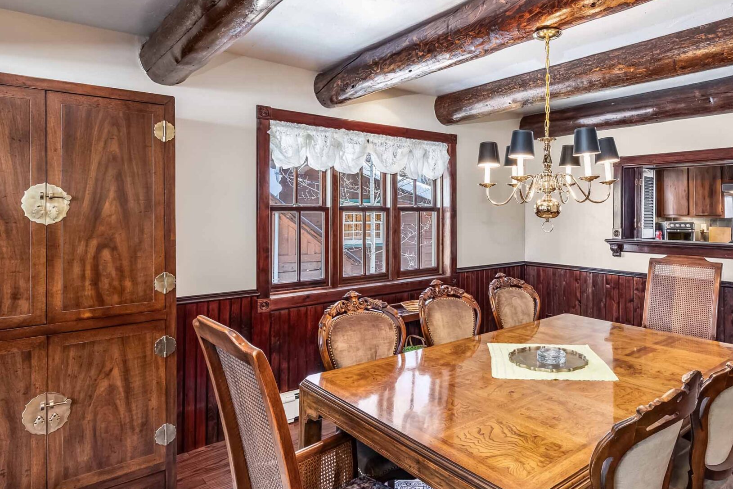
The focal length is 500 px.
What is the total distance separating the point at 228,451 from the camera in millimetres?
1562

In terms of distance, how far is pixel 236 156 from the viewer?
3556 millimetres

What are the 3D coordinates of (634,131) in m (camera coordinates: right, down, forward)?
(2.44, -1.02, 4.14)

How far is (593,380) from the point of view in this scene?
208 cm

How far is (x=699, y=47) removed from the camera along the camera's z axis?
2456mm

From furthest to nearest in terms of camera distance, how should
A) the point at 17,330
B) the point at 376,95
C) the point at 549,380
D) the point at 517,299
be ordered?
the point at 376,95, the point at 517,299, the point at 17,330, the point at 549,380

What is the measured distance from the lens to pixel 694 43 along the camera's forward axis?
2.48 metres

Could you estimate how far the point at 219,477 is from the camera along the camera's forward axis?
10.3 ft

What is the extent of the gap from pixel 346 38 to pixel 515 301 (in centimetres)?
205

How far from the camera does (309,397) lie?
2.23m

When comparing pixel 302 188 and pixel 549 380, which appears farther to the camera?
pixel 302 188

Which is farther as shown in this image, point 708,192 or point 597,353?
point 708,192

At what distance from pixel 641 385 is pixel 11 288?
2.78 metres

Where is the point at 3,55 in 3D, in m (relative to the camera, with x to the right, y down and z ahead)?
(-1.85, -1.00, 2.86)

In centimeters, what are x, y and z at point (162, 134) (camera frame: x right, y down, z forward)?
(-103, -58, 275)

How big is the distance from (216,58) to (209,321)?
2402 millimetres

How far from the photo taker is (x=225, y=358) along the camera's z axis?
1.53 meters

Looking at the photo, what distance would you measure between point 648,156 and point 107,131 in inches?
157

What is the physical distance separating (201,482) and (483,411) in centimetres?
198

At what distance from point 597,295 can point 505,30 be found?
3.19 m

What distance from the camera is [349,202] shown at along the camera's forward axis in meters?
4.16

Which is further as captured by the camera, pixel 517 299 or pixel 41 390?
pixel 517 299

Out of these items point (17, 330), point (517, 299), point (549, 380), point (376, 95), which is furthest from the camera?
point (376, 95)
